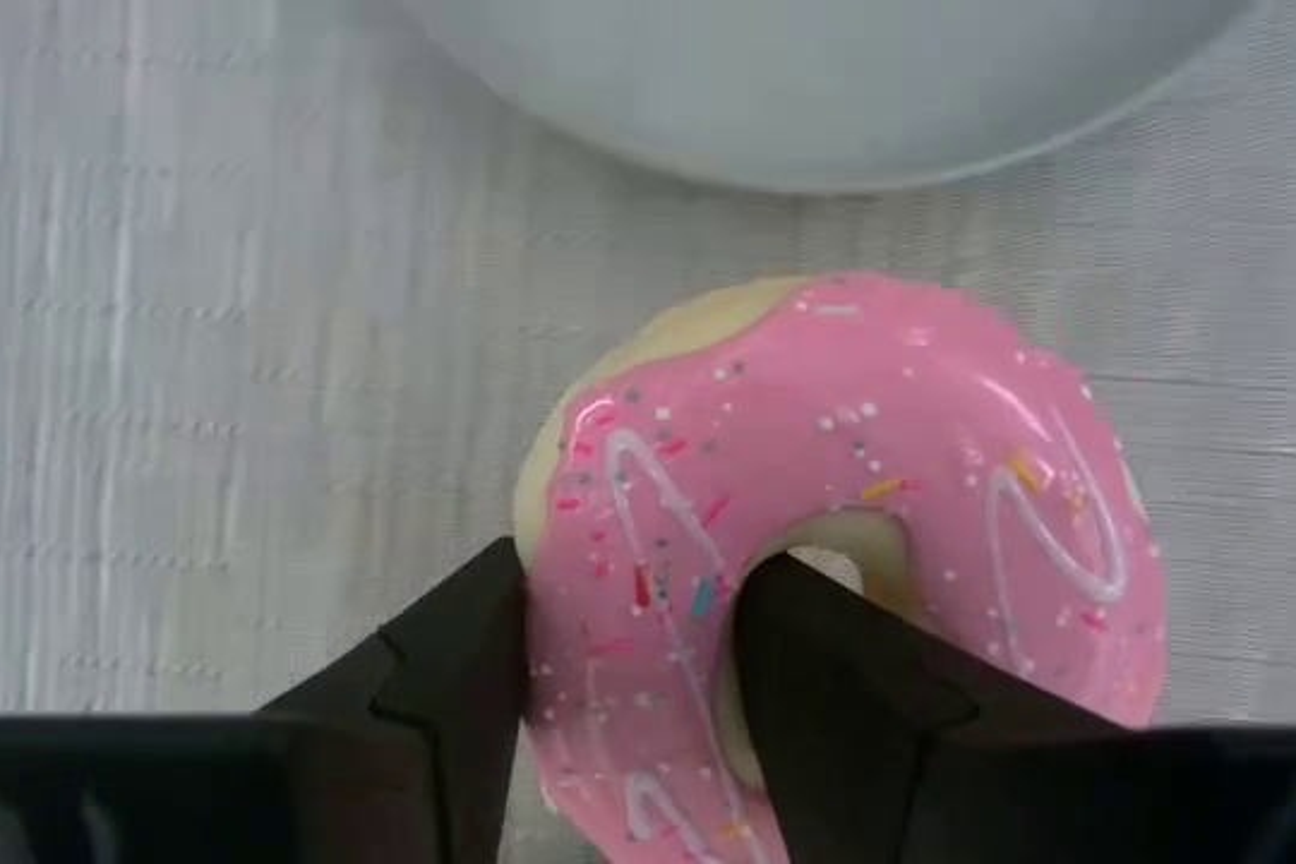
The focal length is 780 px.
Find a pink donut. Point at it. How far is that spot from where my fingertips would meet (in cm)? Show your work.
Where the fingertips would meet: pixel (634, 577), depth ≈ 11.0 cm
Pink donut: pixel (831, 394), depth ≈ 8.1 cm
Ahead = object depth - fingertip depth = 8.1 - 11.0 = -2.9 cm
Right of the fingertips ≈ 1.8 cm
Down from the fingertips ≈ -2.4 cm
Straight-line distance = √(ahead² + right² + down²) = √((-2.9)² + 1.8² + (-2.4)²) = 4.2 cm
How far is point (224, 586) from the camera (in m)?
0.164
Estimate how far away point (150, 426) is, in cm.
16.3
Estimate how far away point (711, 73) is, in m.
0.147
